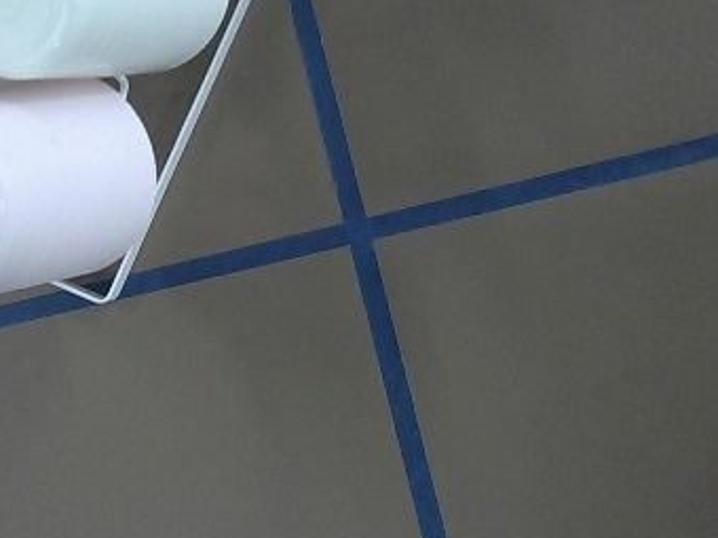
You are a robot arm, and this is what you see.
From point (x=309, y=95), how far is point (x=93, y=98)? [cm] Format: JSON
=> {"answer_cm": 12.7}
What's the spatial distance between point (x=478, y=351) and point (x=250, y=355)? [cm] Format: JSON
=> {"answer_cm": 9.6}
What's the camera's distance to point (x=300, y=444)? [cm] Format: JSON
=> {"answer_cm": 42.3}
What is the distance between the camera and point (x=619, y=300)? [cm] Format: JSON
=> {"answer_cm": 42.1}
Camera distance of point (x=478, y=351)? [cm] Format: JSON
=> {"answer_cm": 42.2}
Checking: how far is point (x=619, y=300) from point (x=300, y=444)? [cm] Format: JSON
=> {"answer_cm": 14.6}
More than 43 cm between the camera and point (x=174, y=58)? Format: JSON
=> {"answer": false}
For this image, determine the depth of point (x=250, y=355). [cm] Format: JSON
=> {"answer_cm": 42.3}
